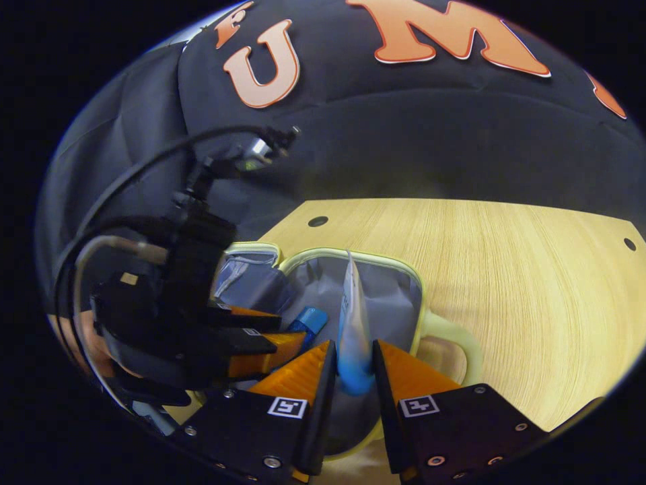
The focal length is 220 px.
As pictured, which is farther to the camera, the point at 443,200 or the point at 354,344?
the point at 443,200

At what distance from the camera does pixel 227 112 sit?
506 mm

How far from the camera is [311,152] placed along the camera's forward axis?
0.524m

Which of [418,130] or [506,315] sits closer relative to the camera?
[506,315]

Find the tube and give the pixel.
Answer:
(353, 316)

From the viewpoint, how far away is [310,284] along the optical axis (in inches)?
13.80

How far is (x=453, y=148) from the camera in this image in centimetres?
35.0

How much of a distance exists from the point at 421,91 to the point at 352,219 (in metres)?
0.379

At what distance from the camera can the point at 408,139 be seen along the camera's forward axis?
1.265ft

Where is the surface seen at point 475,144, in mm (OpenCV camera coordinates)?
(299, -232, 314)

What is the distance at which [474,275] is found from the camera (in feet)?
0.892

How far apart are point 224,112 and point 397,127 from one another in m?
0.527

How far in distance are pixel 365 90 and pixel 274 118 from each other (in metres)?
0.253

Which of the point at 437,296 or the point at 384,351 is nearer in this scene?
the point at 384,351

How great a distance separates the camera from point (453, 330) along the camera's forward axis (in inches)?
7.90

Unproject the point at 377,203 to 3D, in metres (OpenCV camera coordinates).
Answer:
(0.146, -0.120, 0.564)

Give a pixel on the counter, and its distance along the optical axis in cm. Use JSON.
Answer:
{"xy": [523, 283], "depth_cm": 21.6}

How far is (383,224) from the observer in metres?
0.471

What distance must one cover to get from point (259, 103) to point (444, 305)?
657mm
